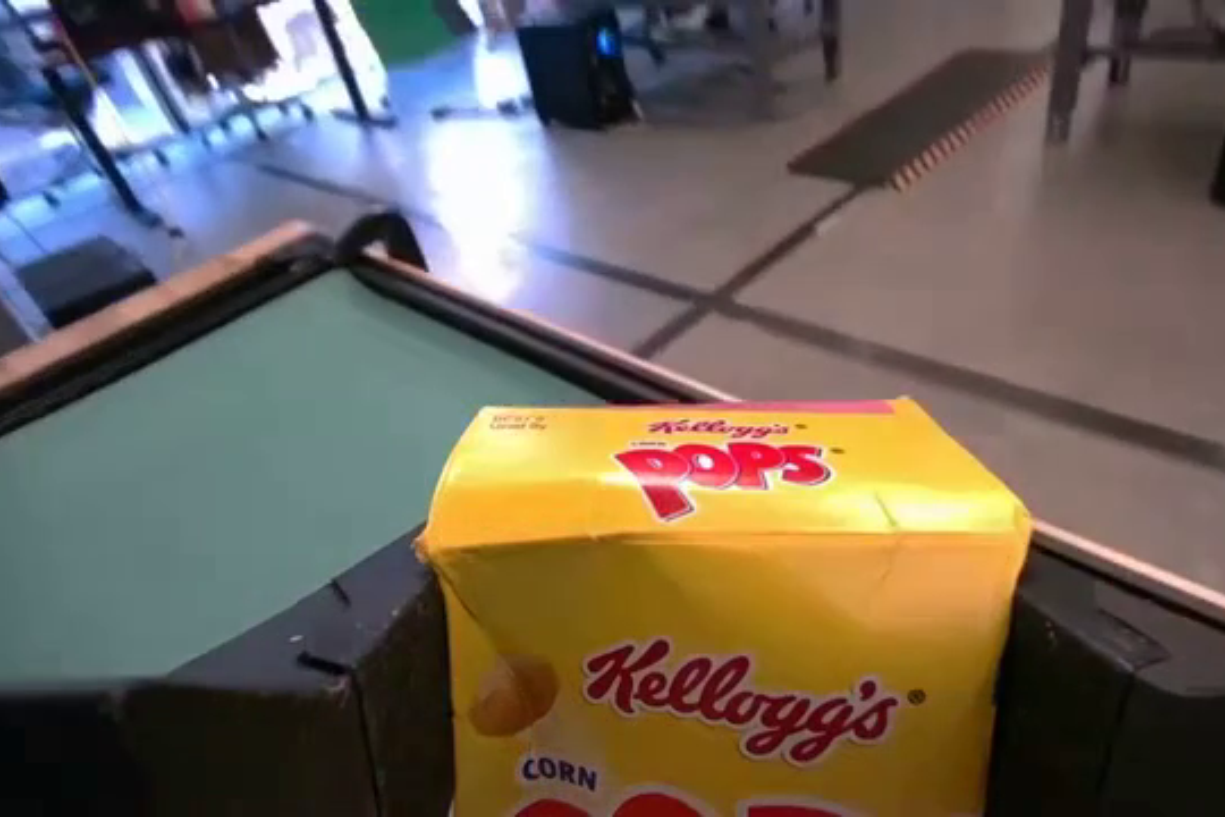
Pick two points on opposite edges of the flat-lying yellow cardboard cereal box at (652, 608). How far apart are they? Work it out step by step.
Actual size ≈ 5.5 cm
Endpoints: (448, 608), (1008, 608)
Apparent size = 1008 − 448 = 560 px
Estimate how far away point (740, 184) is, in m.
2.477
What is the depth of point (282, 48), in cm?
374.6
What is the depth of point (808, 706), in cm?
6.7
